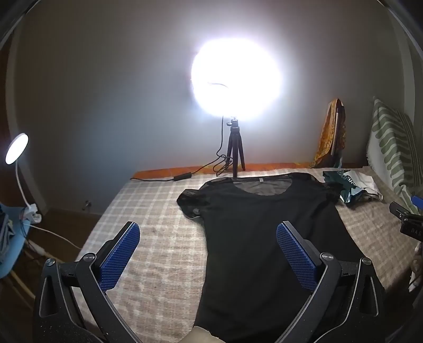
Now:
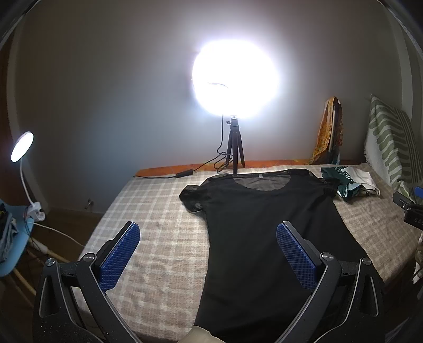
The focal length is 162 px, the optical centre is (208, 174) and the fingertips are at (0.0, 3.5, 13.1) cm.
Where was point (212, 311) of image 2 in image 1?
[209, 323]
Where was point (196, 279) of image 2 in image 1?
[192, 289]
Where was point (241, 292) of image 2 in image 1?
[239, 303]
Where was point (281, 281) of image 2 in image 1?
[282, 290]
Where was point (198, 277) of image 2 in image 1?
[195, 287]
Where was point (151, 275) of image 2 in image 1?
[146, 284]
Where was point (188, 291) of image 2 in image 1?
[184, 301]
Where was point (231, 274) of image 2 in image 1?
[229, 285]
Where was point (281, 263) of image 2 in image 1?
[283, 271]
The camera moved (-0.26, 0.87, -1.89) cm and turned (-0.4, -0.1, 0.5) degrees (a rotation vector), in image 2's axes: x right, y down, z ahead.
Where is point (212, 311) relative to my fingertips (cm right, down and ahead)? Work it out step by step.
Same point in image 1: (209, 323)
Lens distortion: too large to triangulate
Depth ≈ 19.1 cm
Right of the camera ≈ 0.6 cm
Down from the camera ≈ 22.2 cm
Offset = (right, down, depth) - fingertips = (0.6, 22.2, 19.1) - (0.0, 3.5, 13.1) = (0.6, 18.7, 6.0) cm
Between the fingers? no
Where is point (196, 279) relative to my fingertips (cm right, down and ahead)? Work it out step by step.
Same point in image 1: (192, 289)
Lens distortion: too large to triangulate
Depth ≈ 26.2 cm
Right of the camera ≈ -2.4 cm
Down from the camera ≈ 20.1 cm
Offset = (right, down, depth) - fingertips = (-2.4, 20.1, 26.2) - (0.0, 3.5, 13.1) = (-2.4, 16.6, 13.1) cm
Between the fingers? no
